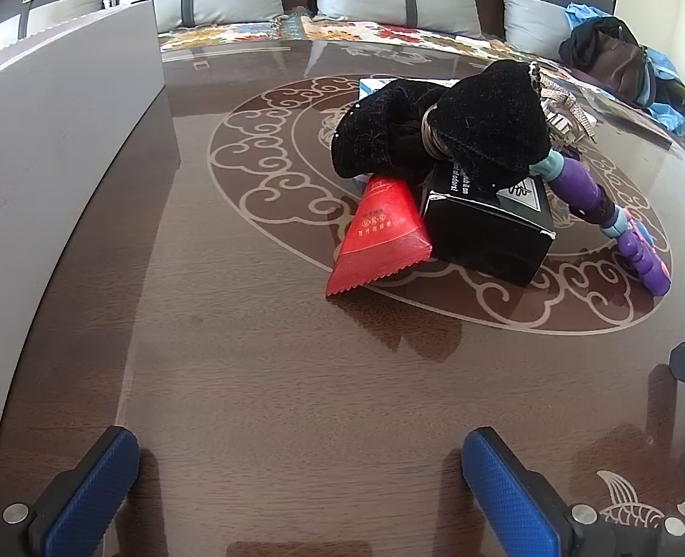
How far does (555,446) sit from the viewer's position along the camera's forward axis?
0.113 meters

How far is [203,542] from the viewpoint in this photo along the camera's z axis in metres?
0.084

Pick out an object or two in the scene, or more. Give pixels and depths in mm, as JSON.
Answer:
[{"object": "black velvet scrunchie", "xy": [458, 131], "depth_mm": 133}, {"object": "purple butterfly toy wand", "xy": [621, 228], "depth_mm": 171}, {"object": "red triangular packet", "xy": [380, 234], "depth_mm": 147}, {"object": "black box", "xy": [489, 228], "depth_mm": 151}]

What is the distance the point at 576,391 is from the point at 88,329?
0.197 m

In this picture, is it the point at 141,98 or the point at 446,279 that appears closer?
the point at 446,279

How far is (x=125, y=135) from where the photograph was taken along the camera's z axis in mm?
239

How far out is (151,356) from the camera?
0.406ft

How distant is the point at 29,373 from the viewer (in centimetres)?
11.1

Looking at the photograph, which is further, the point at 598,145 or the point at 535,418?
the point at 598,145

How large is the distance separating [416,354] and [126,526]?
113mm

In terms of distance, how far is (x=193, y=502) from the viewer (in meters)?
0.092

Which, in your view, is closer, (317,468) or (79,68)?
(317,468)

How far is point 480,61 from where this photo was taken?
1.659 feet

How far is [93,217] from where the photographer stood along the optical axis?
17.8cm

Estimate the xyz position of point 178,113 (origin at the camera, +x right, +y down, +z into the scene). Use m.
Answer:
(-0.129, -0.140, 0.276)

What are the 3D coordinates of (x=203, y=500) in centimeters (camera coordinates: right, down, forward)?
(-3.9, 6.4, 9.2)

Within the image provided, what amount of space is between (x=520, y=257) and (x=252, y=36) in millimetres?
910

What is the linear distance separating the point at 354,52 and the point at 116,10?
0.311 metres
